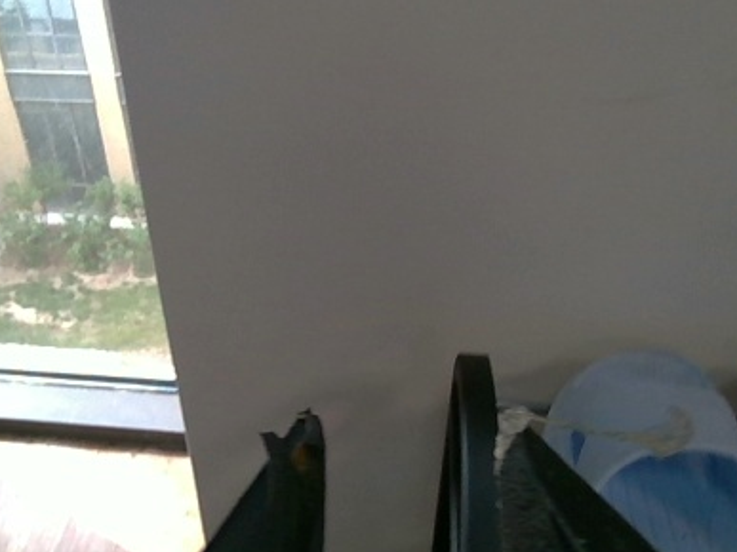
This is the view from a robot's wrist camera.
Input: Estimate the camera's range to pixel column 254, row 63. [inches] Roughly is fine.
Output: 15 in.
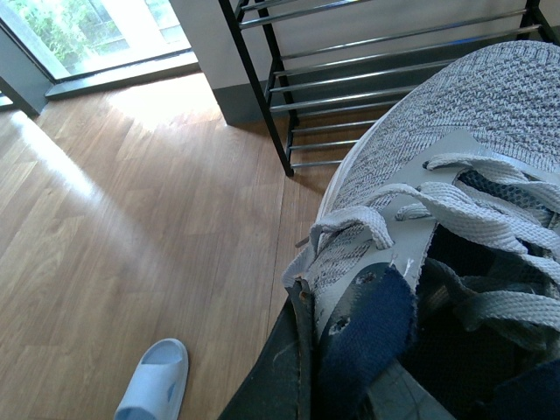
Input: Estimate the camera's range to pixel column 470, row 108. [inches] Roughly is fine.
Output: 5 in.
